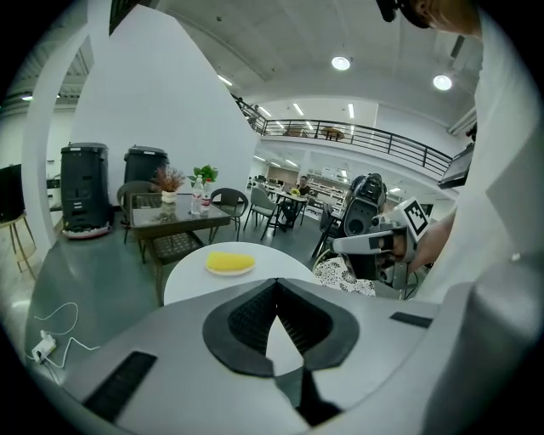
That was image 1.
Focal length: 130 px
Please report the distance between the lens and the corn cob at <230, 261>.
39.0 centimetres
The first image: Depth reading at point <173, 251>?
79.0 centimetres
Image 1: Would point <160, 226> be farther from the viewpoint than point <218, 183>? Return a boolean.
false
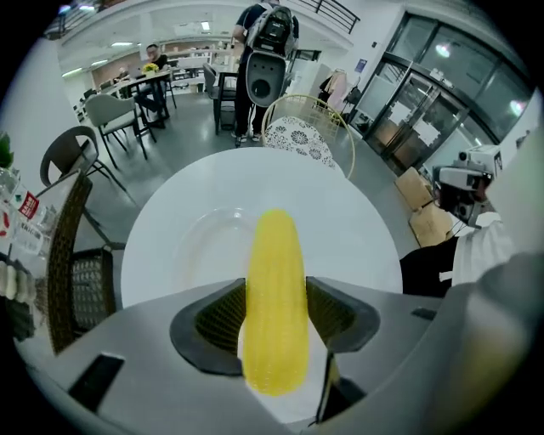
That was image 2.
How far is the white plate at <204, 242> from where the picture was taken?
15.9 centimetres
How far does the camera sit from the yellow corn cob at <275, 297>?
10.5 centimetres
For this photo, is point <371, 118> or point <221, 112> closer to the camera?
point <221, 112>
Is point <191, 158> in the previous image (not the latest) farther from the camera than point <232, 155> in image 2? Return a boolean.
true
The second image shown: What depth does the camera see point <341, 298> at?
7.1 centimetres
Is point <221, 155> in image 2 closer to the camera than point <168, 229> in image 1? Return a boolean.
true
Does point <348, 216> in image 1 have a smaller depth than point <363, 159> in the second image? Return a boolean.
true
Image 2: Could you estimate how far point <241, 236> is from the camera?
17.4 centimetres
